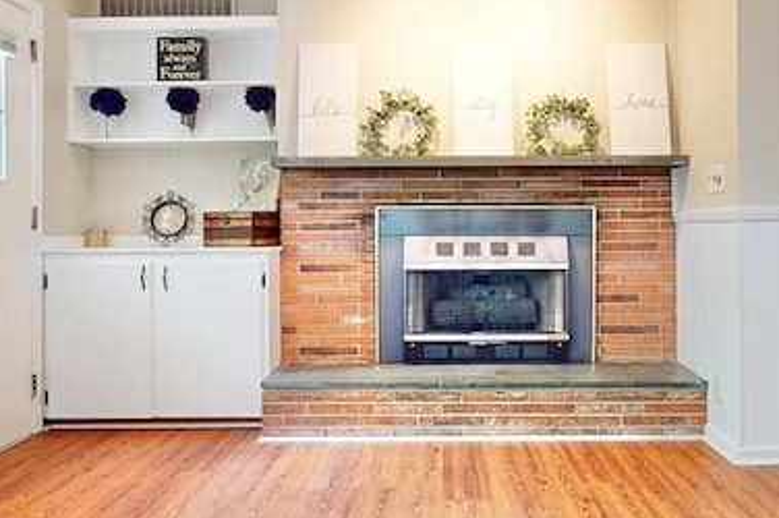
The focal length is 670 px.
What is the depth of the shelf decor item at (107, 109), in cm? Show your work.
Edges: (88, 96), (109, 133)
Actual span ~ 23.2 cm
Span in pixels = sqrt((109 - 88)**2 + (133 - 96)**2) = 43 px
Depth = focal length * actual span / span in pixels = 670 * 23.2 / 43 = 361.5 cm
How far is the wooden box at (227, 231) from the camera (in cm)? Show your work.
Edges: (202, 228), (253, 228)
Actual span ~ 25.9 cm
Span in pixels = 253 - 202 = 51 px
Depth = focal length * actual span / span in pixels = 670 * 25.9 / 51 = 340.3 cm
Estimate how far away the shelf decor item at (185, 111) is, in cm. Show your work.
Edges: (190, 87), (190, 132)
Actual span ~ 24.6 cm
Span in pixels = 132 - 87 = 45 px
Depth = focal length * actual span / span in pixels = 670 * 24.6 / 45 = 366.3 cm
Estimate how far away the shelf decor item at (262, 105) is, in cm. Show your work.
Edges: (272, 86), (272, 131)
Actual span ~ 24.3 cm
Span in pixels = 131 - 86 = 45 px
Depth = focal length * actual span / span in pixels = 670 * 24.3 / 45 = 361.8 cm
